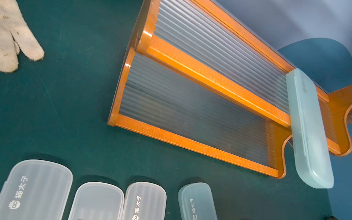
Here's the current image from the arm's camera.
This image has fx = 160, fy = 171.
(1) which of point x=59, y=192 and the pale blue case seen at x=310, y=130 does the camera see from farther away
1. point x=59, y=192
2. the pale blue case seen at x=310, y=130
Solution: 2
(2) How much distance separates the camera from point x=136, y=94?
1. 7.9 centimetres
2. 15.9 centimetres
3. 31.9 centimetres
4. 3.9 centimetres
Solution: 3
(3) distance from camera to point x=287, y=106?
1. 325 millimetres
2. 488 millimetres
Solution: 1
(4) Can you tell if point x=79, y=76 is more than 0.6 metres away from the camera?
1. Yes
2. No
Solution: 2
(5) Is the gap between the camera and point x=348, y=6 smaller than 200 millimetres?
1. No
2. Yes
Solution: 1
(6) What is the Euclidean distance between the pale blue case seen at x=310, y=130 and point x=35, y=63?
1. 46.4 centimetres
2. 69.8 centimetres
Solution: 1
